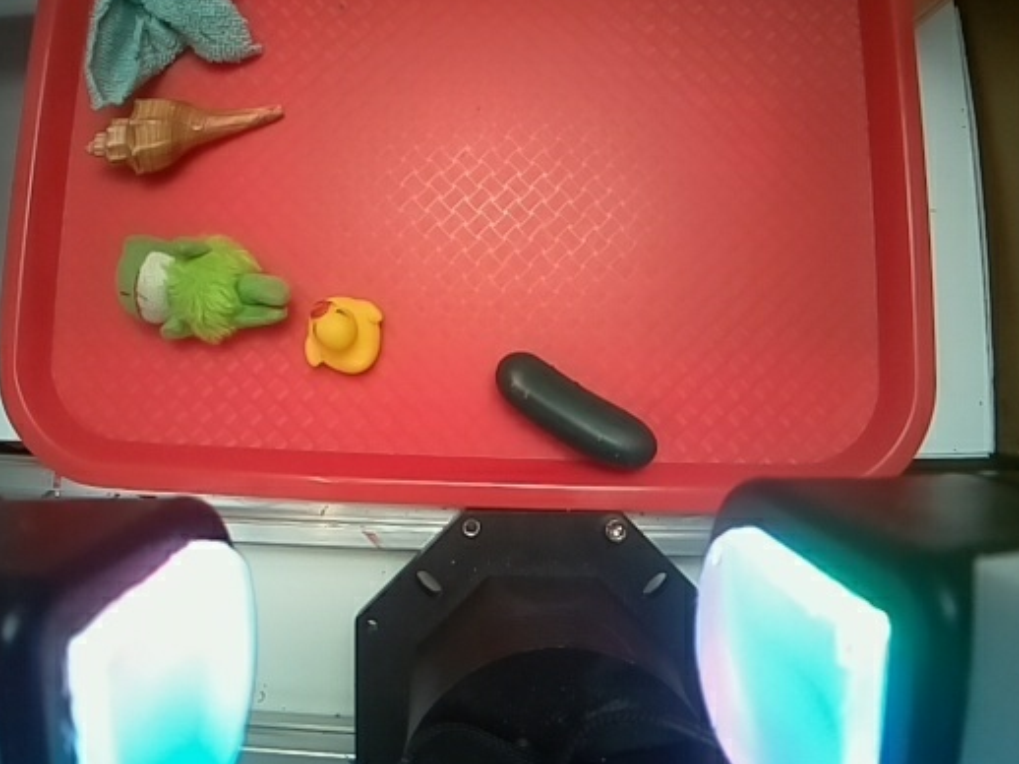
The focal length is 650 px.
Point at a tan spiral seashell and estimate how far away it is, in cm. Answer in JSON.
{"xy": [176, 132], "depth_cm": 28.2}
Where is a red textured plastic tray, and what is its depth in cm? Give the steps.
Pixel: (677, 79)
Endpoints: (18, 169), (925, 187)
Size in pixels = sqrt((925 - 18)^2 + (187 - 169)^2) = 907 px
Physical size ≈ 40.6 cm
Depth = focal length * physical size / size in pixels = 650 * 40.6 / 907 = 29.1 cm
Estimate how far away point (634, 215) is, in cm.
28.6
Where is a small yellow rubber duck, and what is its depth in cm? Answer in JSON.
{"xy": [341, 337], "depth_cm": 26.7}
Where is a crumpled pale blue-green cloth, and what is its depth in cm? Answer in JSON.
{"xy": [154, 4], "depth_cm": 28.6}
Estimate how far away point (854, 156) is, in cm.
28.5
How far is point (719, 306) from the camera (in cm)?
28.1
